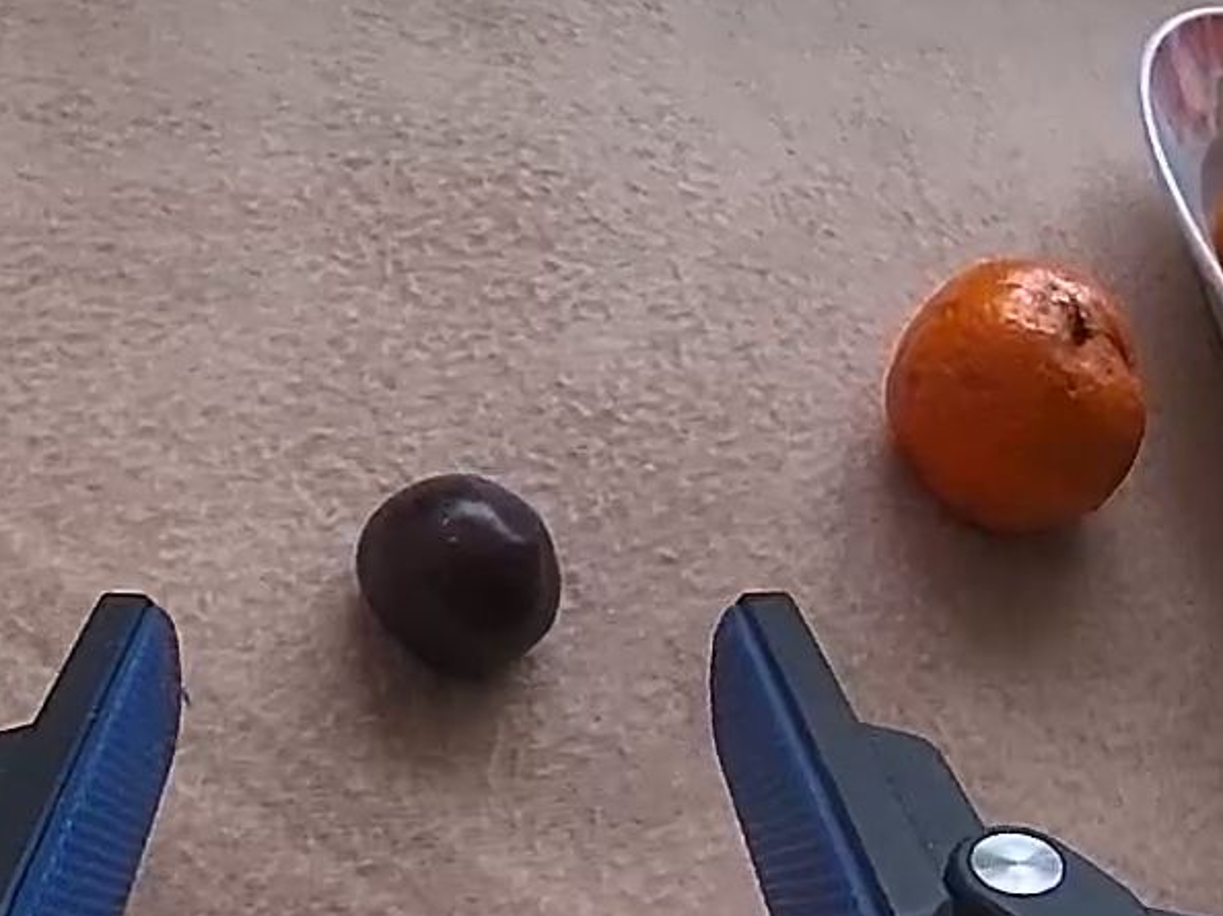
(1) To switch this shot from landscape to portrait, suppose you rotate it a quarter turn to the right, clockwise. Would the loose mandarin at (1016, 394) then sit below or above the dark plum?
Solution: below
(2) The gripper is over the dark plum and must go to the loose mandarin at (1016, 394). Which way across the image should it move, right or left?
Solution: right
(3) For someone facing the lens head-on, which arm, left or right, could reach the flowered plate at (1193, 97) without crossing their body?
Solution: left
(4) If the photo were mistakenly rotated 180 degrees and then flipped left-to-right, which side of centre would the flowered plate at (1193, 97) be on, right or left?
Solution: right
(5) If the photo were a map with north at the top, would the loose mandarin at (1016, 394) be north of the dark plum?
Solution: yes
